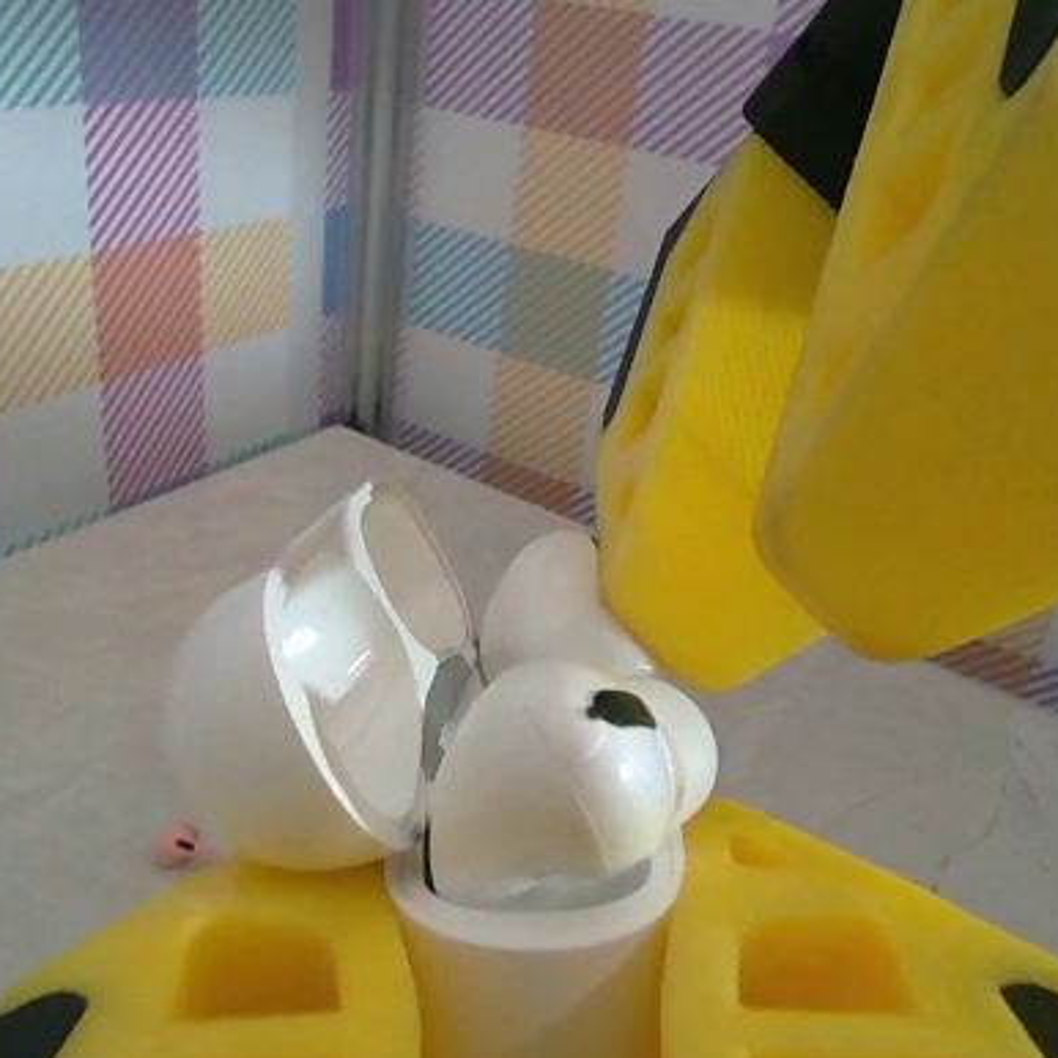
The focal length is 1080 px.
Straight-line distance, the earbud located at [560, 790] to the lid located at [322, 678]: 0.018 m.
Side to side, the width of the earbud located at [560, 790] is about 0.017 m.
